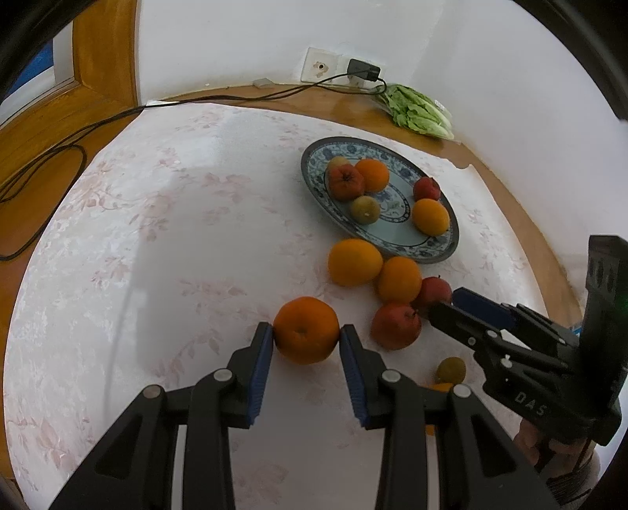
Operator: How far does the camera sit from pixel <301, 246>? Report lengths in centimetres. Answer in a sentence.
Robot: Pixel <301, 246> lies at roughly 17.4 cm from the camera.
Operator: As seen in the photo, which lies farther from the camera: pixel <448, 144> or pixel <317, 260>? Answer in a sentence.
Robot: Between pixel <317, 260> and pixel <448, 144>, the one that lies farther from the camera is pixel <448, 144>.
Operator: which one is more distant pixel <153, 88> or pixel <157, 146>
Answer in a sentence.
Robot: Ranking pixel <153, 88> and pixel <157, 146> by depth, the farther comes out as pixel <153, 88>.
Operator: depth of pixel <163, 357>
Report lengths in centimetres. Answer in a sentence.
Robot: Pixel <163, 357> is at a depth of 11.1 cm.
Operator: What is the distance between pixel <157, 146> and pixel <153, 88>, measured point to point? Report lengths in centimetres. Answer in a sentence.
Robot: Pixel <153, 88> lies at a distance from pixel <157, 146> of about 18.8 cm.
